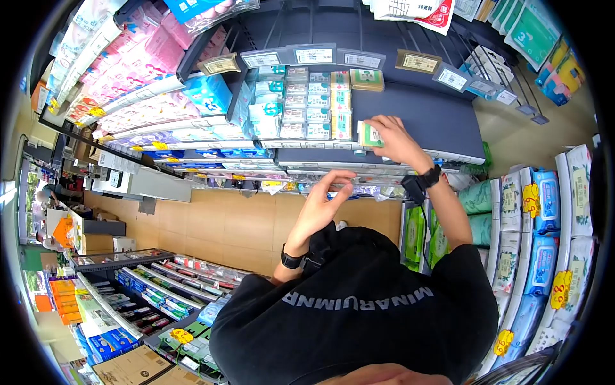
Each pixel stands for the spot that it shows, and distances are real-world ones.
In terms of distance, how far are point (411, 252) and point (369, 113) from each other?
1098mm

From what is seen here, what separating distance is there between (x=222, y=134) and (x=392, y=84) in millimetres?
642

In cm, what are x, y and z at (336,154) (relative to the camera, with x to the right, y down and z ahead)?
(13.9, -15.9, 83.8)

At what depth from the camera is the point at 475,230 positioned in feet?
1.970

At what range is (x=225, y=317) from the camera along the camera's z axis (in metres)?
0.257

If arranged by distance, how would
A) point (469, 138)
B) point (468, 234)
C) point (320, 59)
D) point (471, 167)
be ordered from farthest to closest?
point (471, 167)
point (469, 138)
point (468, 234)
point (320, 59)

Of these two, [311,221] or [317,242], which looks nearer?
[311,221]

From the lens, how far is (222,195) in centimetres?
169.8

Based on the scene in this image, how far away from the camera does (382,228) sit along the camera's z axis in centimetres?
158.3

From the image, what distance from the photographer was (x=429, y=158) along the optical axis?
38.3 centimetres

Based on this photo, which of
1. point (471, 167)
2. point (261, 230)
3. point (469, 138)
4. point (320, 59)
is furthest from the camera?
point (261, 230)

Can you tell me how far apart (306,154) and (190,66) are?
634 millimetres

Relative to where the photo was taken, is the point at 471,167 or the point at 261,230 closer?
the point at 471,167

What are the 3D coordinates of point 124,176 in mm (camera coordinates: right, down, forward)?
(-1385, -122, 1061)

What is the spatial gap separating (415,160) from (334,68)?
46.3 cm

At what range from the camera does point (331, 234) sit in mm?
636

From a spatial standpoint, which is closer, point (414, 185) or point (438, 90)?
point (414, 185)

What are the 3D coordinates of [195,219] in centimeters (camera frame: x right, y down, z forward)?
(-108.6, 27.7, 175.9)

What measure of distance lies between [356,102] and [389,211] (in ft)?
3.762

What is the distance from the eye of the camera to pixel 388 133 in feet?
1.346

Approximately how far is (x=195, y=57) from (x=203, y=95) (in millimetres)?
101

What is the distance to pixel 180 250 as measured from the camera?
5.788 ft

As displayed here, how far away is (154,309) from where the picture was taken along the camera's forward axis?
0.727 m
